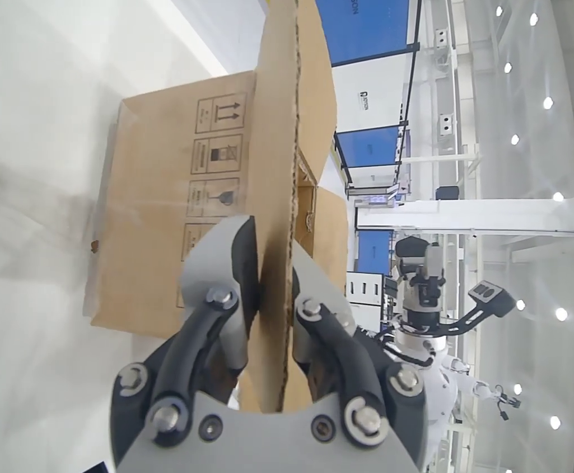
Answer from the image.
The depth at the box at [155, 178] is 24 centimeters.
By my estimate, the point at [237, 291] is 9 centimeters from the camera.
The point at [285, 315] and the point at [452, 143] differ in depth, and the closer of them is the point at [285, 315].
The distance between the lens and the point at [475, 269] is 706 centimeters.
